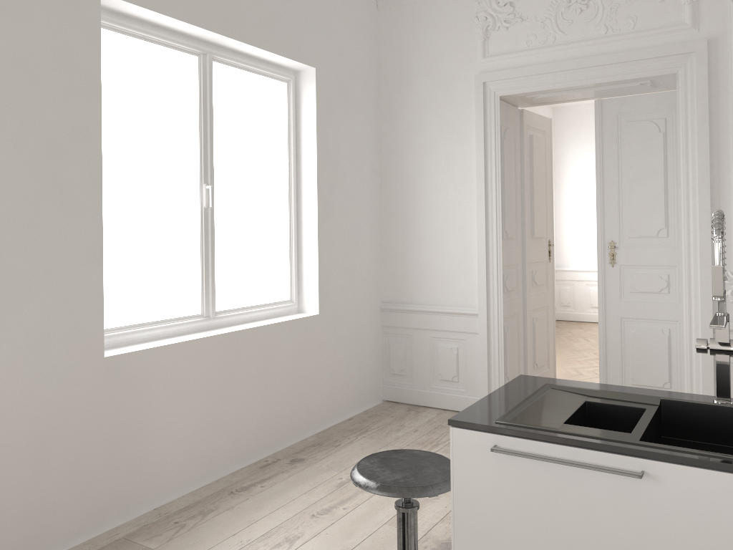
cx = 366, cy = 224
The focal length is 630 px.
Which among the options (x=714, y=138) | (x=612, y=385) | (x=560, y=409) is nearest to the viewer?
(x=560, y=409)

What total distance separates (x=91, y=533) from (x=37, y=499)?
365 millimetres

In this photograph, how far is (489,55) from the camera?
15.7 ft

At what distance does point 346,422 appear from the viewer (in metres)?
4.69

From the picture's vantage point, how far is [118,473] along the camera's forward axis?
10.2 ft

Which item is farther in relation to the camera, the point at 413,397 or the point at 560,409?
the point at 413,397

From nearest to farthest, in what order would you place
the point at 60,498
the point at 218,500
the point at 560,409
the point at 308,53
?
the point at 560,409, the point at 60,498, the point at 218,500, the point at 308,53

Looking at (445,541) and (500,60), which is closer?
(445,541)

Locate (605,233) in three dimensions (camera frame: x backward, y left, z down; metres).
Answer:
(-4.88, -1.85, 0.07)

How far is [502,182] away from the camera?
4890 mm

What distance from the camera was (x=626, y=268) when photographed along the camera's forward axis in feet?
15.8

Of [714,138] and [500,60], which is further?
[500,60]

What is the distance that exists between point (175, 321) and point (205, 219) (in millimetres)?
639

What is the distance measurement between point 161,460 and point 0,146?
5.82 feet

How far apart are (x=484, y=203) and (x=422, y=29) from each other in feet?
4.97

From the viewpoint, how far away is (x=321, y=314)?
456cm

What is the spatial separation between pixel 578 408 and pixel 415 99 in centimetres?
361

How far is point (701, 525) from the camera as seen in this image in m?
1.44

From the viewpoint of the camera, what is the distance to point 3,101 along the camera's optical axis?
8.77 feet

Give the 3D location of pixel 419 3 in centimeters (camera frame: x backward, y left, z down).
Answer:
(-511, -43, -178)

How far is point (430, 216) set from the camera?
16.6 feet

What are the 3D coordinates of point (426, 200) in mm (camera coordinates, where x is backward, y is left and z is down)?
(-5075, -485, -194)

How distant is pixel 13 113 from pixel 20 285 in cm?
74
